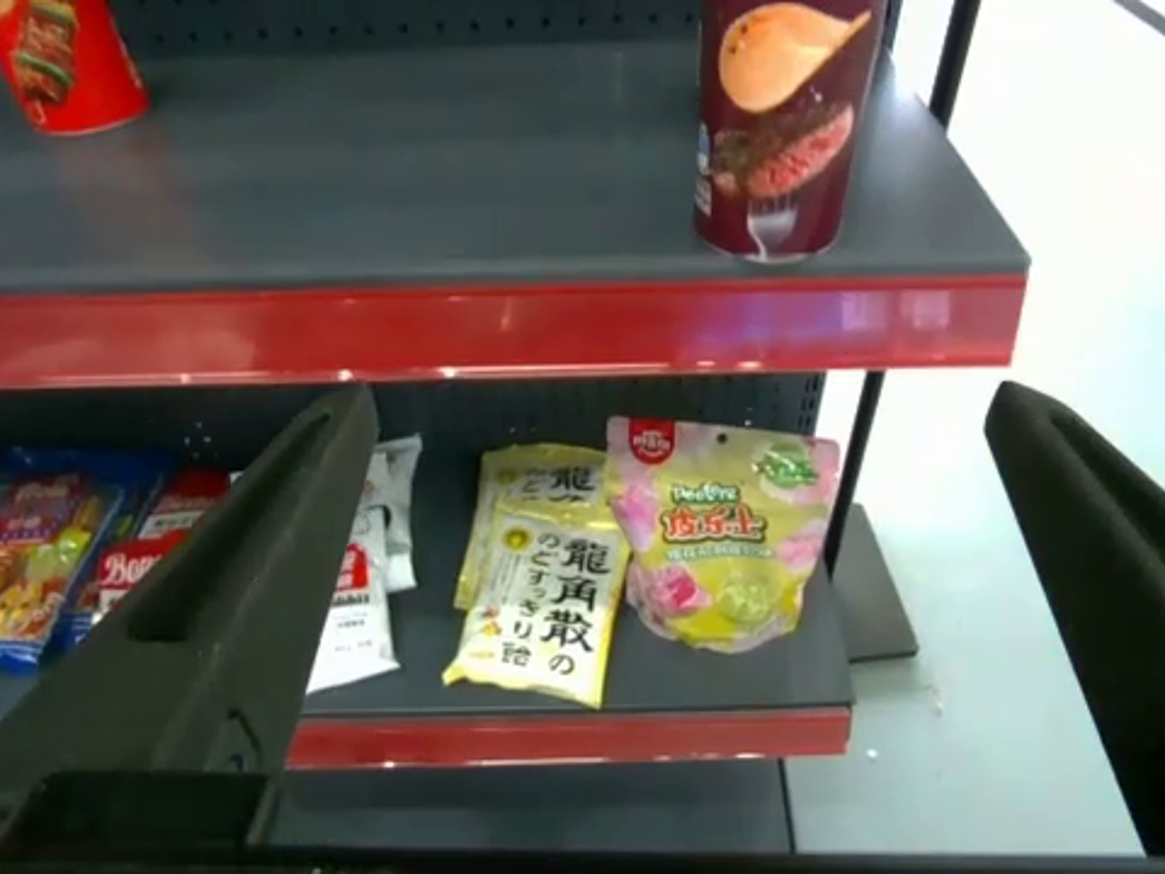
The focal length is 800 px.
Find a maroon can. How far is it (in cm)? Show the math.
Location: (785, 122)
Endpoints: (700, 126), (853, 132)
Size in pixels = √((853 − 700)² + (132 − 126)²) = 153 px
Actual size ≈ 6.0 cm
Distance = focal length × actual size / size in pixels = 800 × 6.0 / 153 = 31.4 cm
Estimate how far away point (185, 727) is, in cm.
6.9
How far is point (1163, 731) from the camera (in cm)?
8.3
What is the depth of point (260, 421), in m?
0.82
